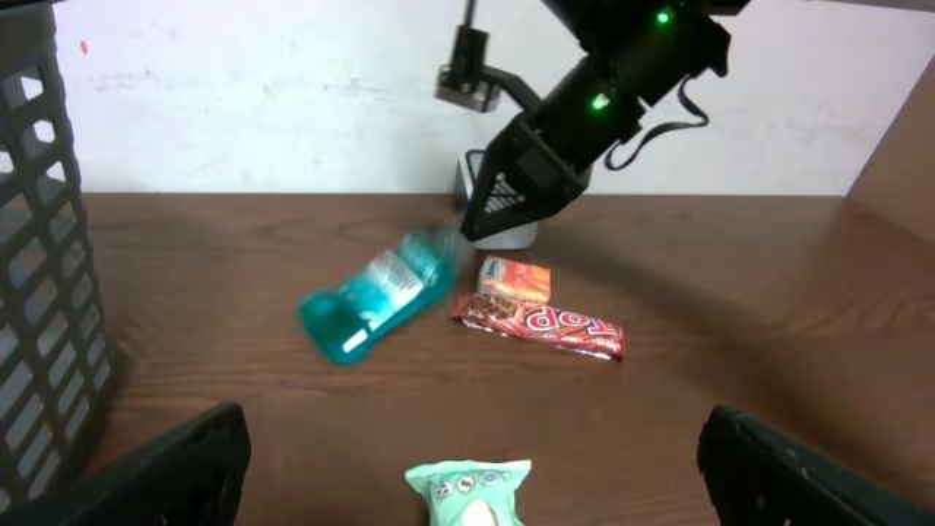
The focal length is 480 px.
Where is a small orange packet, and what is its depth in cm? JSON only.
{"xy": [514, 279], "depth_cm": 51.1}
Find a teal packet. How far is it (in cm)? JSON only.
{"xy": [352, 313], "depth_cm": 40.7}
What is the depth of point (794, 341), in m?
0.53
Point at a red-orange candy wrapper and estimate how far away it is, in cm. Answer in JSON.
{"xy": [523, 320], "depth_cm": 46.9}
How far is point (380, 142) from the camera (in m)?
0.63
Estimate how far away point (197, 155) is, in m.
0.58
